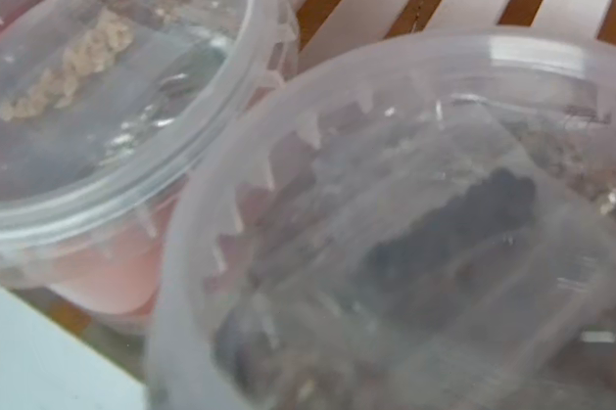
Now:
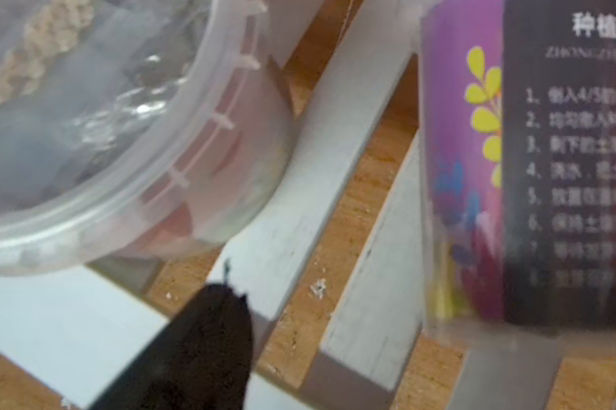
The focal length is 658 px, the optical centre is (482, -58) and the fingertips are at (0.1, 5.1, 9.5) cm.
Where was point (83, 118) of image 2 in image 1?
[108, 129]
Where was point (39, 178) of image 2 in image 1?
[57, 176]
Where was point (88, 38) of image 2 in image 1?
[123, 59]
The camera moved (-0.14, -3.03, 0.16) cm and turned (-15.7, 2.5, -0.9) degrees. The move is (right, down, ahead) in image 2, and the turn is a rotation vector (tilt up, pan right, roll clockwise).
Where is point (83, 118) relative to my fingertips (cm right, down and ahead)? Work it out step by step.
Same point in image 1: (108, 129)
Lens distortion: small
Without the rotation = (108, 129) rotated by (15.7, -2.5, 0.9) degrees = (83, -60)
Disparity in y = -60 − 118 = -178 px
Pixels from centre = -60 − (-58) = -2 px
Depth = (focal length × move down − pixels from centre × move ahead) ÷ disparity = (658 × (-3.03) − (-2) × 0.16) ÷ (-178) = (-1993.74 − (-0.32)) ÷ (-178) = -1993.42 ÷ (-178) = 11.2 cm
Right of the camera ≈ -6.8 cm
Down from the camera ≈ 2.8 cm
Offset = (right, down, depth) − fingertips = (-6.8, 2.8, 11.2) − (0.1, 5.1, 9.5) = (-6.9, -2.3, 1.7) cm
Would closing now pinch that exact spot? no
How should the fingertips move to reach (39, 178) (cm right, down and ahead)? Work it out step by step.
Same point in image 1: (57, 176)
Lens distortion: small
Without the rotation = (57, 176) rotated by (15.7, -2.5, 0.9) degrees = (38, -16)
Disparity in y = -16 − 178 = -194 px
Pixels from centre = -16 − (-58) = 42 px
Depth = (focal length × move down − pixels from centre × move ahead) ÷ disparity = (658 × (-3.03) − 42 × 0.16) ÷ (-194) = (-1993.74 − 6.72) ÷ (-194) = -2000.46 ÷ (-194) = 10.3 cm
Right of the camera ≈ -6.9 cm
Down from the camera ≈ 3.5 cm
Offset = (right, down, depth) − fingertips = (-6.9, 3.5, 10.3) − (0.1, 5.1, 9.5) = (-7.0, -1.6, 0.8) cm
Would closing now pinch that exact spot? no
